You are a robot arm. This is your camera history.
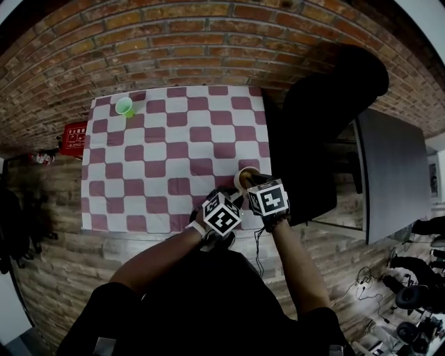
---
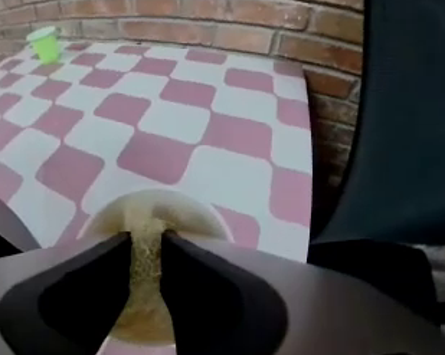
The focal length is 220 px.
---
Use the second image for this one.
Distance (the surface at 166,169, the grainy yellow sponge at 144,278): 149 millimeters
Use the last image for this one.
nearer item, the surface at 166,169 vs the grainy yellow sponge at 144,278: The grainy yellow sponge at 144,278
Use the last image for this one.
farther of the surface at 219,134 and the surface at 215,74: The surface at 215,74
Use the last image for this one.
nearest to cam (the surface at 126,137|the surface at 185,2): The surface at 126,137
